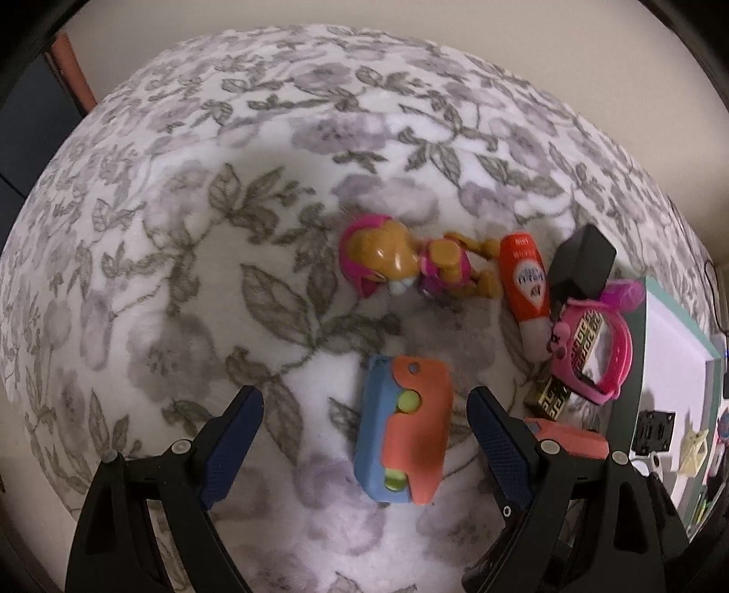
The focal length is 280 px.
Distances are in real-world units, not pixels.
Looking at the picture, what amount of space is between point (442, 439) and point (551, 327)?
8.7cm

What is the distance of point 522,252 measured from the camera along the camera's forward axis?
0.139m

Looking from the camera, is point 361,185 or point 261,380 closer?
point 261,380

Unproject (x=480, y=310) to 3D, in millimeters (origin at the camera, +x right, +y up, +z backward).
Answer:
(67, 1, -149)

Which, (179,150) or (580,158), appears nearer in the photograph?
(179,150)

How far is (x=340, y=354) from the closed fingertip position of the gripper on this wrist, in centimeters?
2.0

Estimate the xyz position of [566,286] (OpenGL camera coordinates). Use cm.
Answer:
(11.4, 1.5, -12.6)

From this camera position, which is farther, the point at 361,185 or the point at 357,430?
the point at 361,185

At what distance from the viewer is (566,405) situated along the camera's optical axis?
0.449 ft

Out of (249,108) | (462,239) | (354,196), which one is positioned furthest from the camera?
(249,108)

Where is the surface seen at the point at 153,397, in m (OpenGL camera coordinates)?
(-0.125, -0.050, -0.127)

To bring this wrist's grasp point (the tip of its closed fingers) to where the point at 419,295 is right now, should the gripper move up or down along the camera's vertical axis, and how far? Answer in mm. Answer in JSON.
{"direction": "up", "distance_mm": 44}

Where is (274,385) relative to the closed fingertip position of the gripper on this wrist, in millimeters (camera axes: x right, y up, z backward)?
(-45, -2, -4)

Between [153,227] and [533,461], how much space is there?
9.72 inches

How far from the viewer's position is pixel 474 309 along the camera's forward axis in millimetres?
149

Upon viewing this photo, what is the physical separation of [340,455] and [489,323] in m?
0.108

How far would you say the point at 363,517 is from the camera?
119 millimetres

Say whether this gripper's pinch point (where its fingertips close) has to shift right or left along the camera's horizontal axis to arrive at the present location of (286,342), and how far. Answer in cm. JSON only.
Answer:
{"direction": "left", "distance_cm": 3.9}

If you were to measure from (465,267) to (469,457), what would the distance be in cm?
9.9

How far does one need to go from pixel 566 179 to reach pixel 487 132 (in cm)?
8.4

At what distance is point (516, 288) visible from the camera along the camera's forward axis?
140 millimetres

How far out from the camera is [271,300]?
5.72 inches

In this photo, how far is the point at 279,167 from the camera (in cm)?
16.9

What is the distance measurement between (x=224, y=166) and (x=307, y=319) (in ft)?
0.446

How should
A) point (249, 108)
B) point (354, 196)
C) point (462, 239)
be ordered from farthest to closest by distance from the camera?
point (249, 108), point (354, 196), point (462, 239)

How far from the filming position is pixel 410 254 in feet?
0.391

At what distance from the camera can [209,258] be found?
150 millimetres
